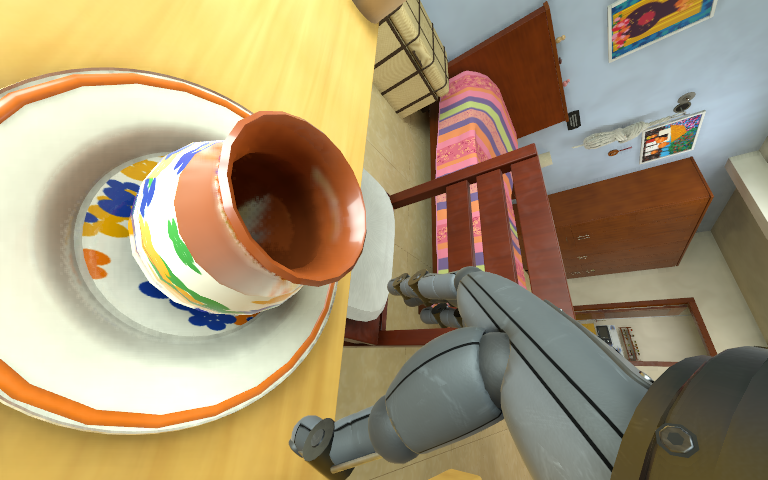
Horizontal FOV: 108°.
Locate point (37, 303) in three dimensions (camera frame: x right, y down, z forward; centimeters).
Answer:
(-12.0, 2.2, 9.8)

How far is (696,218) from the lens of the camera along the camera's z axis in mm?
3618

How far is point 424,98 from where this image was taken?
2.18 metres

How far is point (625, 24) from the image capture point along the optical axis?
7.337ft

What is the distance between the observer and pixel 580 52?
8.051 feet

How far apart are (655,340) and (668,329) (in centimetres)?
41.5

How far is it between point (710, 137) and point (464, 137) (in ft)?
10.61

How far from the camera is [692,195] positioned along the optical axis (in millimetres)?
3300

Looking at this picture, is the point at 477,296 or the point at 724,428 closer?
the point at 724,428

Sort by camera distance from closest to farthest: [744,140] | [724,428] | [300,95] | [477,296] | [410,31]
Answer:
[724,428], [477,296], [300,95], [410,31], [744,140]

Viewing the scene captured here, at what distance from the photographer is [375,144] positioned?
1934 millimetres

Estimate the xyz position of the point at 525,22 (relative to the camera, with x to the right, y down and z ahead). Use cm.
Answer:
(109.7, -168.6, 218.7)

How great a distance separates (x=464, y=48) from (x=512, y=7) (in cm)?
42.7

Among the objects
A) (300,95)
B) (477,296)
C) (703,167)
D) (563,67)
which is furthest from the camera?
(703,167)

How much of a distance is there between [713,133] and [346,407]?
15.368ft

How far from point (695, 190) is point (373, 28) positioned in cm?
467.5

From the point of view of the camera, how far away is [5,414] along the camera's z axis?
3.82 inches

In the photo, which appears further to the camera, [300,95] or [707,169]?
[707,169]

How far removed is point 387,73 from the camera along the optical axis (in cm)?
201.6

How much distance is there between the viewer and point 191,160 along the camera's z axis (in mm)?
107

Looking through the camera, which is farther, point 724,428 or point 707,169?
point 707,169

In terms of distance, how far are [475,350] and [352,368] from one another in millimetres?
1381

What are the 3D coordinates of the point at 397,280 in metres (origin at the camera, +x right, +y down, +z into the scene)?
(0.008, 0.025, 0.174)
